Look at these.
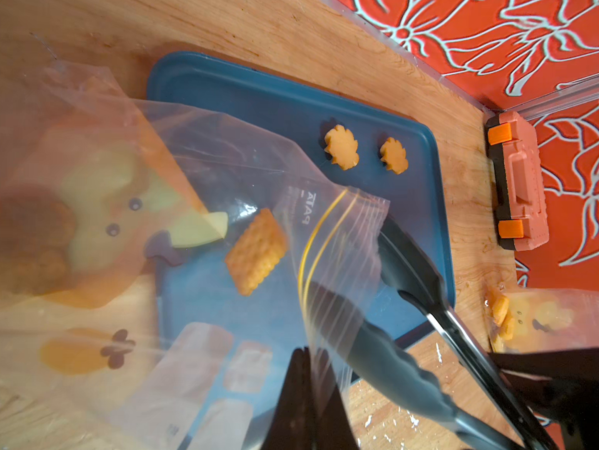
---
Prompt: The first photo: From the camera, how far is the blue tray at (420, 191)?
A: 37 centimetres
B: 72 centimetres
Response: A

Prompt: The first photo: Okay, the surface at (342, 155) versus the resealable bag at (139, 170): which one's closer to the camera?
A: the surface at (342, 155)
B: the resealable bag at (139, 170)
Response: B

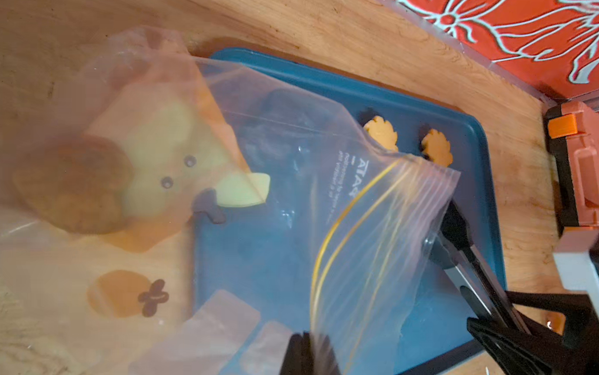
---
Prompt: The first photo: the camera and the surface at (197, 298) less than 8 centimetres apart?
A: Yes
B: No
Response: B

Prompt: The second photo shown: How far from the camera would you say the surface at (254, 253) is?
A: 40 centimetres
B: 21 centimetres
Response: B

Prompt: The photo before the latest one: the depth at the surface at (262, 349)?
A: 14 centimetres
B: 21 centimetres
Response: B

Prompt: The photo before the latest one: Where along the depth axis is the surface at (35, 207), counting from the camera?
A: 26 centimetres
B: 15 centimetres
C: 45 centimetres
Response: B

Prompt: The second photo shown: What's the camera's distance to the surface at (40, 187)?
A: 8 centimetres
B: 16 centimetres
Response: B

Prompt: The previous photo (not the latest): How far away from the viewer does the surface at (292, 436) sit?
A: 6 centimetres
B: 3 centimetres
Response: A

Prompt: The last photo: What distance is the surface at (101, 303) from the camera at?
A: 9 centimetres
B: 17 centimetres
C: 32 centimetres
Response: B

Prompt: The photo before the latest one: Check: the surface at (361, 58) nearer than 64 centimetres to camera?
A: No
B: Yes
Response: B

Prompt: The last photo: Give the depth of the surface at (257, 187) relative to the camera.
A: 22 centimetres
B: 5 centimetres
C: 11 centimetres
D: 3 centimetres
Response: A

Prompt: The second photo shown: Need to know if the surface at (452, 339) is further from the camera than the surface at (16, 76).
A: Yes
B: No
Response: A

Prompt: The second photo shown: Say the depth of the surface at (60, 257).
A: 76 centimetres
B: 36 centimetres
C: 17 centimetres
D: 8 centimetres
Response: C

